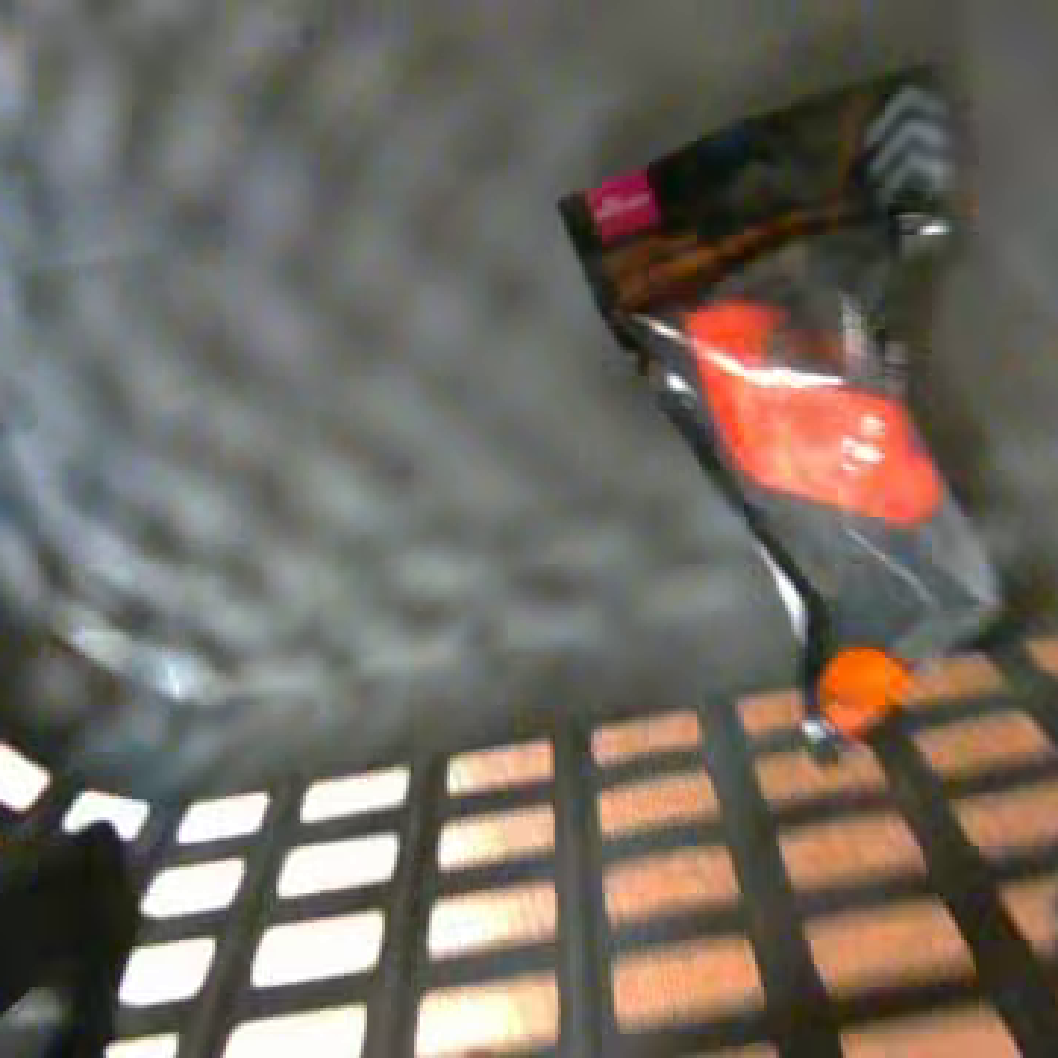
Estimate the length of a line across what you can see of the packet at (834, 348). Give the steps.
True span ~ 11.9 cm
Opposite edges: (737, 123), (960, 641)
Span in the image = sqrt((960 - 737)**2 + (641 - 123)**2) = 564 px
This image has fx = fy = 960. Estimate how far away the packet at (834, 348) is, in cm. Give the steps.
Depth = focal length * true span / span in the image = 960 * 11.9 / 564 = 20.3 cm
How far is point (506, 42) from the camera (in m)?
0.196
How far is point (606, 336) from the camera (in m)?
0.216
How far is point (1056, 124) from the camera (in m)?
0.206
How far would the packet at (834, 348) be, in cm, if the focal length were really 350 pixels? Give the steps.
Depth = focal length * true span / span in the image = 350 * 11.9 / 564 = 7.4 cm
